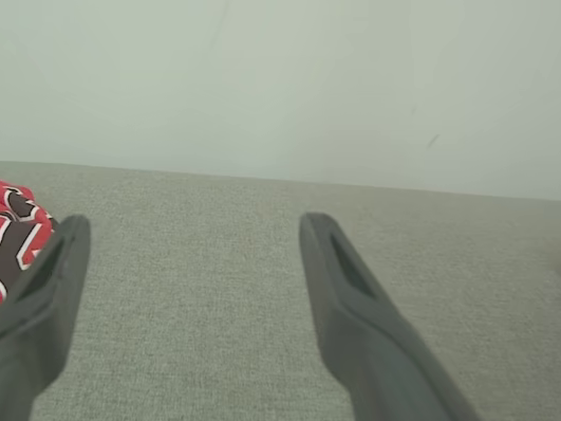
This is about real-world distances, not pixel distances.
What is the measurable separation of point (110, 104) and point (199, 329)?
1.292ft

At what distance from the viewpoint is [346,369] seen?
8.5 cm

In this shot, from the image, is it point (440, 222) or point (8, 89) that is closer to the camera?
point (440, 222)

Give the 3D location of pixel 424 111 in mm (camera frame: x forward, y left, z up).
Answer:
(638, -164, 116)

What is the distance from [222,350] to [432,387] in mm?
206

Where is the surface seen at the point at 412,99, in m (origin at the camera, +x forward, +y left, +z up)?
(0.630, -0.149, 0.128)

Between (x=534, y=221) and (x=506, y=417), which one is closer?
(x=506, y=417)

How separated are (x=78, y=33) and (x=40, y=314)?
0.548 m

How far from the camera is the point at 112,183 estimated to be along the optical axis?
0.428 metres

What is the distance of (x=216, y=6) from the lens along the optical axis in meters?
0.555

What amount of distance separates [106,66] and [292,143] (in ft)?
0.778

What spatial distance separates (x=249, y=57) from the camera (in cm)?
58.3

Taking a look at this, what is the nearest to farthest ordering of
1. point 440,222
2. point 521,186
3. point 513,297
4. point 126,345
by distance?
point 126,345, point 513,297, point 440,222, point 521,186

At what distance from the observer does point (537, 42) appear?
0.620 meters

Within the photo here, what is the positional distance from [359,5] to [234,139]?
199mm

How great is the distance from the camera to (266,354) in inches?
10.53

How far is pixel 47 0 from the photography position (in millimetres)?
526

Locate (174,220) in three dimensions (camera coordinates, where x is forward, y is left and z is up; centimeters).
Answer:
(37.6, 7.9, -0.7)

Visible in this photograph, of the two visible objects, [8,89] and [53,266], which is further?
[8,89]

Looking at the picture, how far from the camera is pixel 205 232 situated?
0.366 m

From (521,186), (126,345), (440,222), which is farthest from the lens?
(521,186)

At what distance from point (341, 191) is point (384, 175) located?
211mm

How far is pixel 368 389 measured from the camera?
0.253 feet
